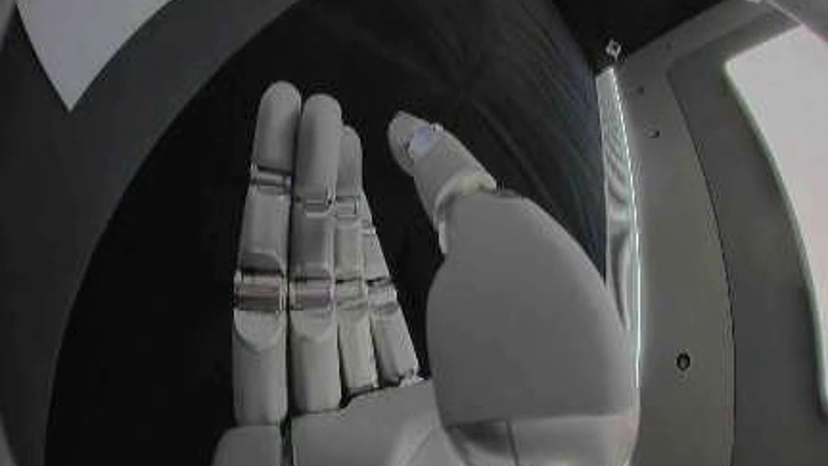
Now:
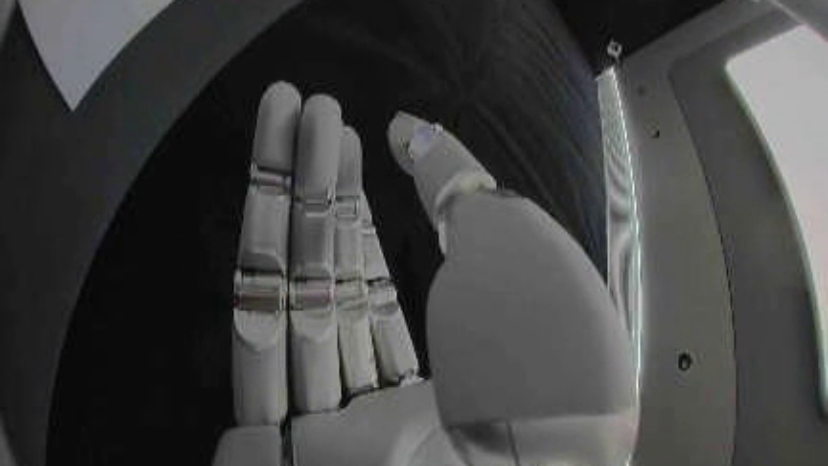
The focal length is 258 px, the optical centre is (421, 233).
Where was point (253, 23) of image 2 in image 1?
[253, 23]
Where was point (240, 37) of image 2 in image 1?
[239, 36]
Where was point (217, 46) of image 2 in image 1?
[216, 46]
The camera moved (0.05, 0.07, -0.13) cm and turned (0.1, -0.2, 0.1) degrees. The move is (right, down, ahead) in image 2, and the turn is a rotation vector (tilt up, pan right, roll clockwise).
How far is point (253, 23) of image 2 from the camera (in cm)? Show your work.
Match in image 1: (253, 23)
Lens distortion: too large to triangulate
Estimated depth ≈ 25.1 cm
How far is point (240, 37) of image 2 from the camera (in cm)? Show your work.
Match in image 1: (239, 36)
Lens distortion: too large to triangulate
Estimated depth ≈ 24.2 cm
